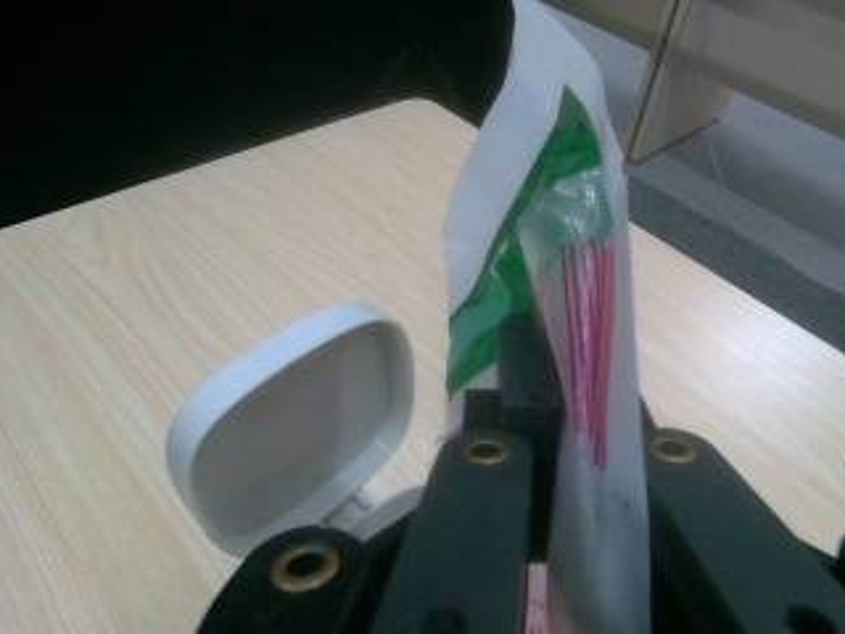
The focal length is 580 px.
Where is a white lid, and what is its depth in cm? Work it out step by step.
Position in the image: (286, 429)
Edges: (187, 506), (407, 341)
Apparent span = √((407 − 187)² + (506 − 341)²) = 275 px
Actual span ≈ 7.3 cm
Depth = focal length × actual span / apparent span = 580 × 7.3 / 275 = 15.4 cm
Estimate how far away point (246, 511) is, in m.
0.166
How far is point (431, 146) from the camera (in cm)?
55.3
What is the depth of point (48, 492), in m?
0.288
